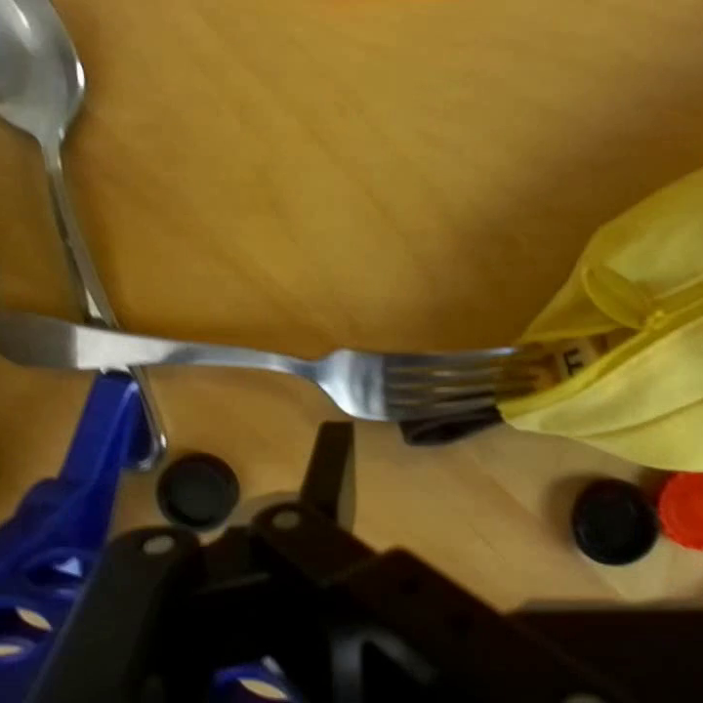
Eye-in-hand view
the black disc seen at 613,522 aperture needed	1.2 inches
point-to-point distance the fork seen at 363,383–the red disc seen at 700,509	5.1 inches
